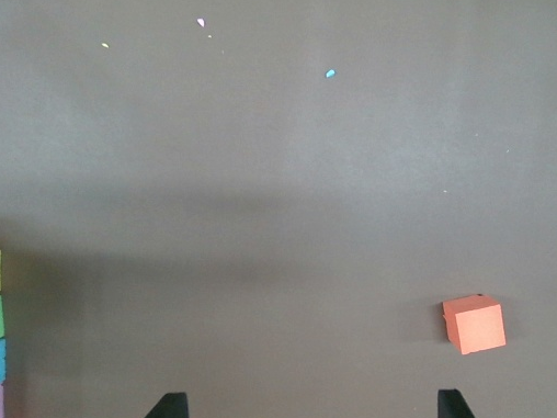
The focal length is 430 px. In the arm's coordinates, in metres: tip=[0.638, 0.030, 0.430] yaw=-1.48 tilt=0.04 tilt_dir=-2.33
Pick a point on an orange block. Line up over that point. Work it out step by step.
Orange block: at (475, 316)
Where the gripper would land: (323, 239)
Gap right in the picture ≈ 0.199 m
Gap up in the picture ≈ -0.099 m
Picture right, in the arm's axes = (cos(yaw), sin(yaw)) = (cos(-1.48), sin(-1.48)) = (0.091, -0.996)
Picture up, in the arm's axes = (-sin(yaw), cos(yaw)) = (0.996, 0.091)
Move = gap right × picture right + gap up × picture up = 0.199 × (0.091, -0.996) + (-0.099) × (0.996, 0.091) = (-0.080, -0.207) m
New position = tip + move = (0.638, 0.030) + (-0.080, -0.207) = (0.558, -0.177) m
Length of the move = √((-0.080)² + (-0.207)²) = 0.222 m
Already lined up (within 0.02 m)? 0.222 ≥ 0.02, so no
